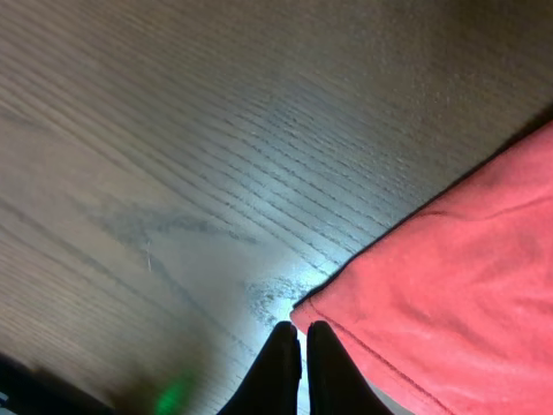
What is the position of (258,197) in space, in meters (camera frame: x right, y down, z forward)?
(-0.009, -0.005, 0.207)

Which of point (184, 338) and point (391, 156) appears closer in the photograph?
point (391, 156)

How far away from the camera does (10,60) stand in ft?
0.730

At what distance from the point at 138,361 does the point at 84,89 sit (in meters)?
0.185

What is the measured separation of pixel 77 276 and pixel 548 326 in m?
0.287

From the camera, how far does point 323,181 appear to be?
194mm

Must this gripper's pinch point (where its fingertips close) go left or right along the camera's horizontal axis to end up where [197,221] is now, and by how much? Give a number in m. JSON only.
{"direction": "left", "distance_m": 0.051}

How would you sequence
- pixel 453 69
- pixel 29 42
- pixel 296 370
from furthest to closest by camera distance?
pixel 29 42 > pixel 453 69 > pixel 296 370

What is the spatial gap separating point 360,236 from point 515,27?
0.118 m

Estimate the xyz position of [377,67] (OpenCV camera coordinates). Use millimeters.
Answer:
(47, -65, 170)

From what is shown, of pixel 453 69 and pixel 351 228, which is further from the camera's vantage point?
pixel 351 228

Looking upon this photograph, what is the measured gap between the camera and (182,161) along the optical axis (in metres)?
0.213

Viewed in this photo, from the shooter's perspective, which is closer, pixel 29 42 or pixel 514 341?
pixel 514 341

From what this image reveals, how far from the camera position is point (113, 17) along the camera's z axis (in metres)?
0.198

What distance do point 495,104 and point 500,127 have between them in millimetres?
11

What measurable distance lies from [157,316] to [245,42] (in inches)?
7.11

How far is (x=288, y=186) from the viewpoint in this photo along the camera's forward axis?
20.0cm

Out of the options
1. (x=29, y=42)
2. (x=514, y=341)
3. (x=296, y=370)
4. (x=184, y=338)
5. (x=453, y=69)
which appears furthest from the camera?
(x=184, y=338)

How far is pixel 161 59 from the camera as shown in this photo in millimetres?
198

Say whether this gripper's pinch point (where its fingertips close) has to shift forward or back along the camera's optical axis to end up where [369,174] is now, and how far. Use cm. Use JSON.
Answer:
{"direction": "forward", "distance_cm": 9.1}

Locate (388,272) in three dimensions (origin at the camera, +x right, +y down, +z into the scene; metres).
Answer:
(0.061, 0.035, 0.199)

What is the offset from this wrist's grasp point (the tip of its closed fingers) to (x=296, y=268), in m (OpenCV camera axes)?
(0.006, 0.001, 0.119)

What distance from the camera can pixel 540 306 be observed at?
0.591 ft

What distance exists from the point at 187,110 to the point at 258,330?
0.451 feet

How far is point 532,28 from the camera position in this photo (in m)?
0.148

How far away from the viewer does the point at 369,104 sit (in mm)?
176

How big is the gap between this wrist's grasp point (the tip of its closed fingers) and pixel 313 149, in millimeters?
115
